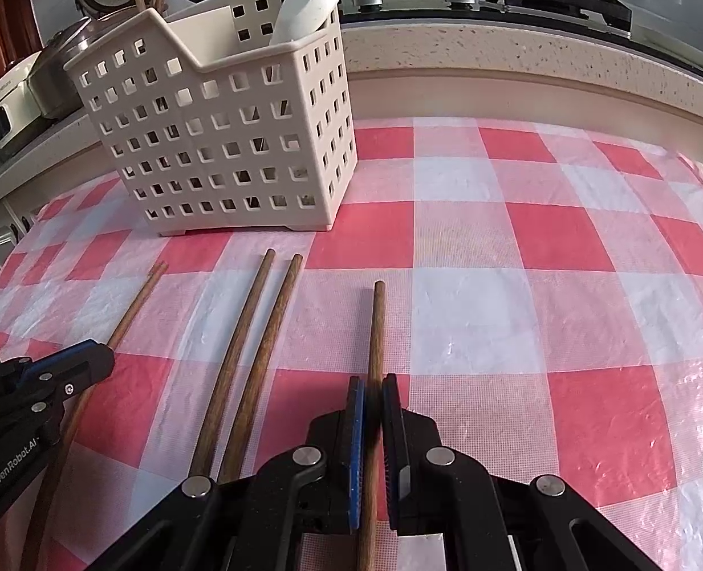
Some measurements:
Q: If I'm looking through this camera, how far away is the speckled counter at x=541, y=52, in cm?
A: It's about 21.0 cm away.
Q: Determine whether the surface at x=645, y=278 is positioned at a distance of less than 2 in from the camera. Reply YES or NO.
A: NO.
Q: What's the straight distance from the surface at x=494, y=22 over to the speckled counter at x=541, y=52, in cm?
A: ~7.0 cm
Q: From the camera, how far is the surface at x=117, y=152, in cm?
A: About 17.7 cm.
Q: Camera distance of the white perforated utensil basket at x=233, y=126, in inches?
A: The depth is 6.1 in.
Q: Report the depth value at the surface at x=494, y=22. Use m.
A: I'd say 0.244 m.
